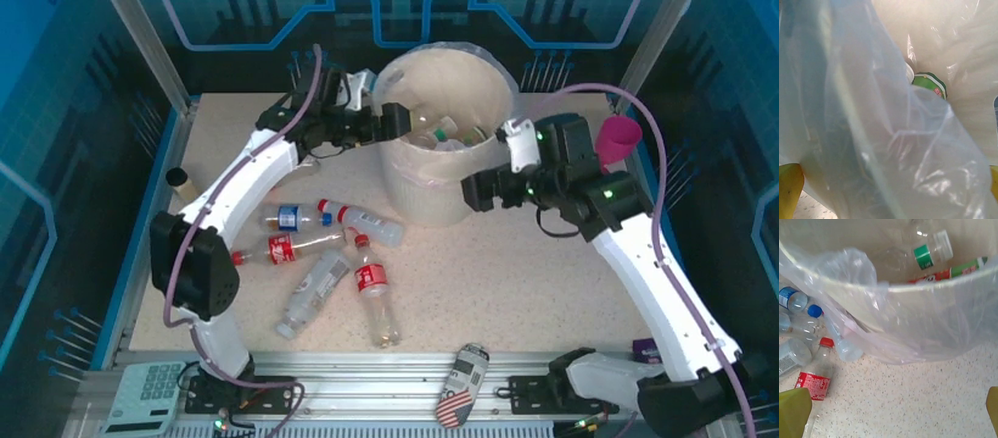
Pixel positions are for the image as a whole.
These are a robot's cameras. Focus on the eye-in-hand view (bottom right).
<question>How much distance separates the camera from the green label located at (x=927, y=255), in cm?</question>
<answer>around 25.2cm</answer>
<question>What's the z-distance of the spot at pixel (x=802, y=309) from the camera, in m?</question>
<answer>around 0.451m</answer>
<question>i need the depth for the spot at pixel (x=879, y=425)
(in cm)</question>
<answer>around 34.8cm</answer>
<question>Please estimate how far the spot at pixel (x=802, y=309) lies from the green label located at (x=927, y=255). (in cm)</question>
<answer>around 33.9cm</answer>
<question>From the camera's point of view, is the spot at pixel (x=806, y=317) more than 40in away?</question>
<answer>no</answer>
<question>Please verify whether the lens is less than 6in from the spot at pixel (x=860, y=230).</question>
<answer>no</answer>
